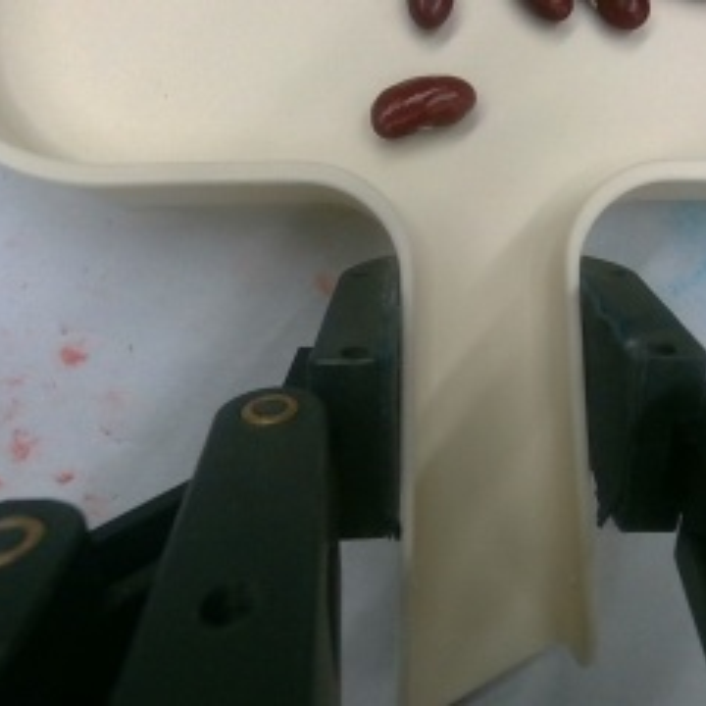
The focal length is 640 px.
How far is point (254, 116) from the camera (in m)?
0.104
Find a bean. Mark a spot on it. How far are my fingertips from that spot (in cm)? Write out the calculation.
Where the fingertips would meet: at (478, 325), depth ≈ 10.8 cm
Bean: at (430, 101), depth ≈ 9.9 cm
Forward = object depth - fingertip depth = 9.9 - 10.8 = -0.9 cm
Right of the fingertips ≈ -0.8 cm
Down from the fingertips ≈ -3.5 cm
Straight-line distance = √(forward² + right² + down²) = √((-0.9)² + (-0.8)² + (-3.5)²) = 3.7 cm
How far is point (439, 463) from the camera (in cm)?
9.7
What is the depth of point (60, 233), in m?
0.111
